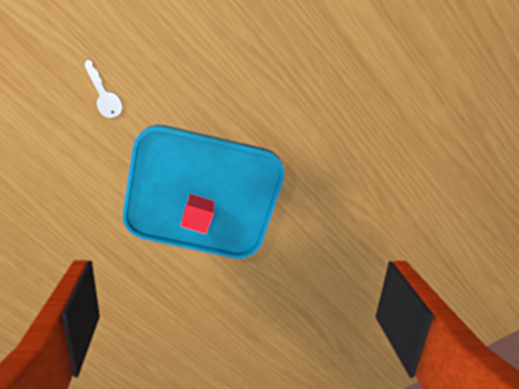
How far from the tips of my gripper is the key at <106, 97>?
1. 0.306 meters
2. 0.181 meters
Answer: 1
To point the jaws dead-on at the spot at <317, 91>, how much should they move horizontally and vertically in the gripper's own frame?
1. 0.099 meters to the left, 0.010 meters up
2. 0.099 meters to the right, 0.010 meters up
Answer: 2
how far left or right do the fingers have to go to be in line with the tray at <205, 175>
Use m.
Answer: 0.011 meters to the left.
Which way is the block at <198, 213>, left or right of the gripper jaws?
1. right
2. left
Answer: 2
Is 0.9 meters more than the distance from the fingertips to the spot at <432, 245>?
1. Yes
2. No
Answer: 1
